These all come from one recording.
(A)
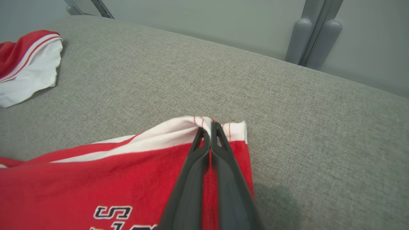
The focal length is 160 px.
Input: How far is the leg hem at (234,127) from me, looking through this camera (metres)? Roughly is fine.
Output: approximately 0.13m
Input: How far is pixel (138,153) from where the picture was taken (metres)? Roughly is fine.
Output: approximately 0.13m
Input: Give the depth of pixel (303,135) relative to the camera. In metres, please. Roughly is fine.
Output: approximately 0.13m
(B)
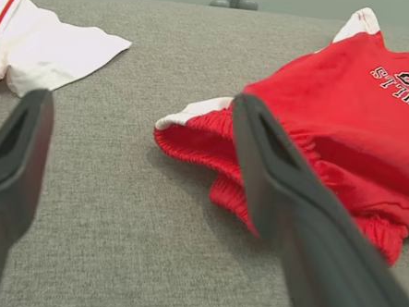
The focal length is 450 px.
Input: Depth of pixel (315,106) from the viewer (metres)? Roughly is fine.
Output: approximately 0.32m
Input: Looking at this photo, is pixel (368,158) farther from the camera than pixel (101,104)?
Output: no
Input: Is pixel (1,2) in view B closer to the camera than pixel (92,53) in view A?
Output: no
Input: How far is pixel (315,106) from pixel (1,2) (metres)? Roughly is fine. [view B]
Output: approximately 0.25m
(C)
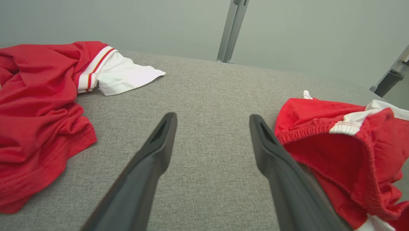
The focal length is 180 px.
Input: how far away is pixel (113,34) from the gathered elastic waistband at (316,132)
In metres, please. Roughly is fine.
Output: approximately 0.70m
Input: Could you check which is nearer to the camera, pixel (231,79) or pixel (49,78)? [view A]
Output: pixel (231,79)
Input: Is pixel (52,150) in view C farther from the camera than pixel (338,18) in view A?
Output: no
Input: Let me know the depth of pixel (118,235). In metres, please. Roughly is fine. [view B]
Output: approximately 0.24m
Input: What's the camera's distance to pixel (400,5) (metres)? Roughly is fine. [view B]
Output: approximately 0.90m
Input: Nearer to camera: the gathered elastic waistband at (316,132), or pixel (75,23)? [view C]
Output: the gathered elastic waistband at (316,132)
